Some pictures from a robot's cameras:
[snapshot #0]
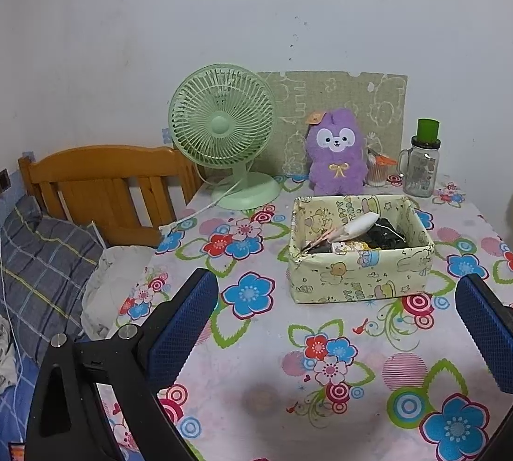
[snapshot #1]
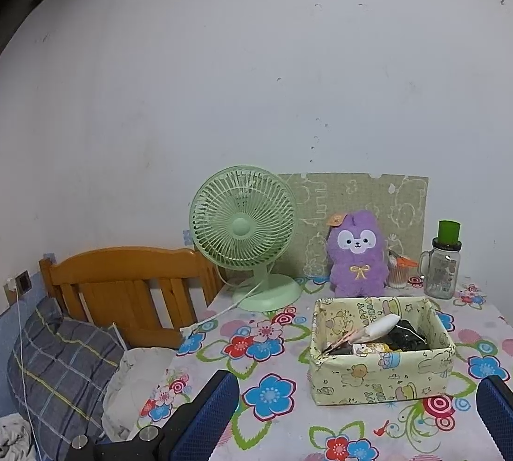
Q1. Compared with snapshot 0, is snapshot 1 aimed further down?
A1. No

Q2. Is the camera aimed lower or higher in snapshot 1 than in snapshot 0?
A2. Higher

